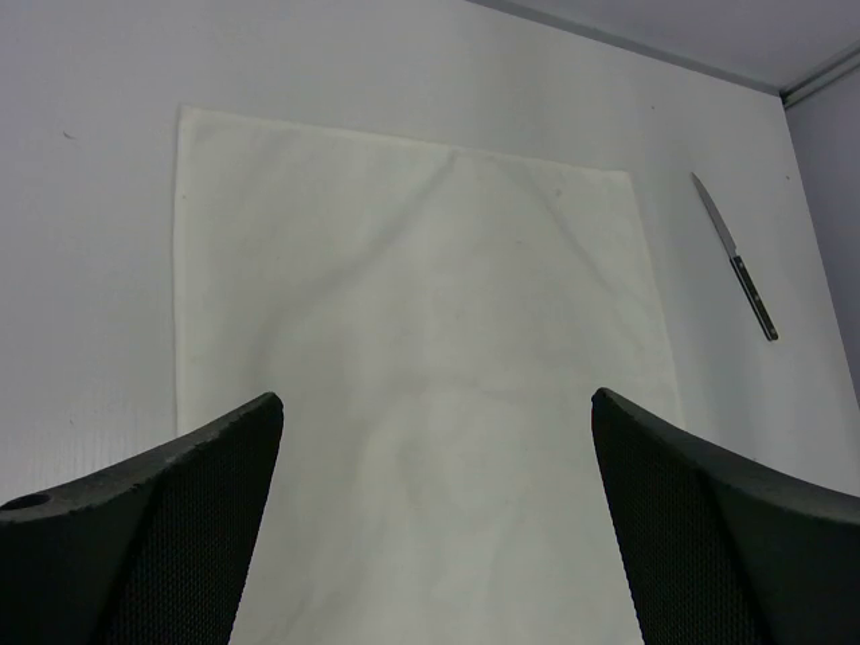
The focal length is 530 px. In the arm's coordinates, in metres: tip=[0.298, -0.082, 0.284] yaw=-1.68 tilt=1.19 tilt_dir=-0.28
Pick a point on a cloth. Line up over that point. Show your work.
Cloth: at (434, 301)
Where the gripper would land: (284, 441)
Error right in the picture ≈ 0.121 m
Error up in the picture ≈ 0.126 m
Picture right, in the arm's axes = (cos(yaw), sin(yaw)) = (cos(-1.68), sin(-1.68)) = (-0.109, -0.994)
Picture up, in the arm's axes = (-sin(yaw), cos(yaw)) = (0.994, -0.109)
Move = error right × picture right + error up × picture up = 0.121 × (-0.109, -0.994) + 0.126 × (0.994, -0.109) = (0.112, -0.134) m
Goal = tip + move = (0.298, -0.082) + (0.112, -0.134) = (0.410, -0.216) m
Length of the move = √(0.112² + (-0.134)²) = 0.175 m
Lined up to begin with (within 0.02 m)? 0.175 ≥ 0.02, so no
